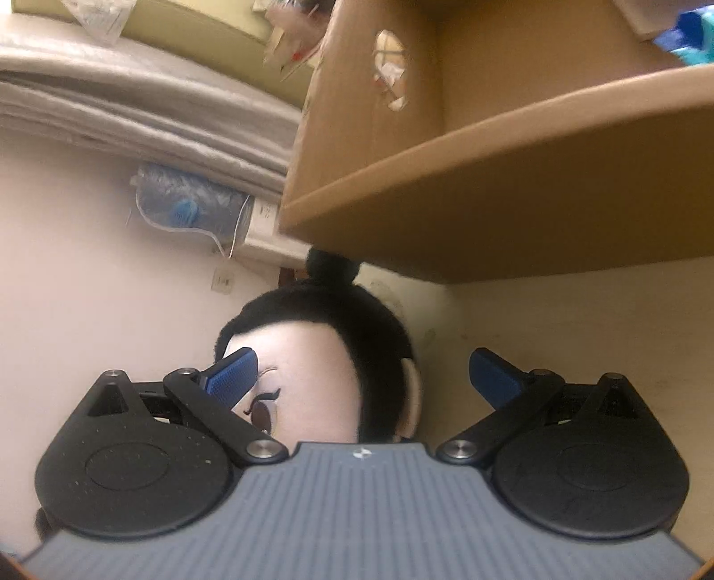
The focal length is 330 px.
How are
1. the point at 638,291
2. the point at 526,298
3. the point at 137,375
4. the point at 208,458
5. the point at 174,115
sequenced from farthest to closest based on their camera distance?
the point at 137,375, the point at 174,115, the point at 526,298, the point at 638,291, the point at 208,458

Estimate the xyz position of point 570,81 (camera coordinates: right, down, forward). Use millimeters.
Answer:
(127, -124, 150)

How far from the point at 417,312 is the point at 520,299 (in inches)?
2.98

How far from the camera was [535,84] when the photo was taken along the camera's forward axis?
0.557 ft

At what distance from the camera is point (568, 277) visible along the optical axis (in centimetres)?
15.6

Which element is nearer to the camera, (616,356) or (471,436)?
(471,436)

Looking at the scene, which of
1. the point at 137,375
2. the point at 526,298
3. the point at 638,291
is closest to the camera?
the point at 638,291

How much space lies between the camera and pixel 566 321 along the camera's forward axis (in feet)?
0.502

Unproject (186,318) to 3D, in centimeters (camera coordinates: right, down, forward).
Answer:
(-72.9, 14.7, 122.6)

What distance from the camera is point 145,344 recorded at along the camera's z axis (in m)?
1.121

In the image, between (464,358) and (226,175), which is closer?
(464,358)

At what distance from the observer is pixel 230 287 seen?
1.325 metres

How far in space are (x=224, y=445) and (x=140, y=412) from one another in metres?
0.027

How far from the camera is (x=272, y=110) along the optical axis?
93.6 centimetres

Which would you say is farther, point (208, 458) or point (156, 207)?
point (156, 207)

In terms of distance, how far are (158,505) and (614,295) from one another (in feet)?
0.618

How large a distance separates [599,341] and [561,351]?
0.023 m

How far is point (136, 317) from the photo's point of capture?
1.085 m

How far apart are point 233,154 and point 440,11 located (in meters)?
0.882

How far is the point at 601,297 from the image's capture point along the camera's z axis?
14.0cm

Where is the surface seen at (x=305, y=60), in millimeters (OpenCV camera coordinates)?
(-175, -645, 808)

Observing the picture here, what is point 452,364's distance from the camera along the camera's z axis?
201 millimetres

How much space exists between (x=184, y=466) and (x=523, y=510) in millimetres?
60
